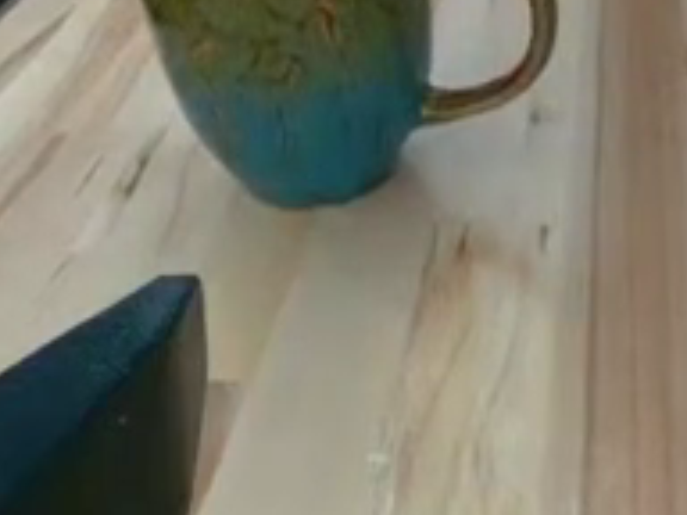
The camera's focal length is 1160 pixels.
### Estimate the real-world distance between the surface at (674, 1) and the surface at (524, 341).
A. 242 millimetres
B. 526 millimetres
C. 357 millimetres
A

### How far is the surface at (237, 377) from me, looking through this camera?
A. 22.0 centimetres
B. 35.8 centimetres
B

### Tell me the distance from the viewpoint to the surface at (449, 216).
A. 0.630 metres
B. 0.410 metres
B

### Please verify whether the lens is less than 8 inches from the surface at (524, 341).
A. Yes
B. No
B

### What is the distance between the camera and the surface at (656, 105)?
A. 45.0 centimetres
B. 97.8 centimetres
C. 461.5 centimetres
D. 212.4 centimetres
A

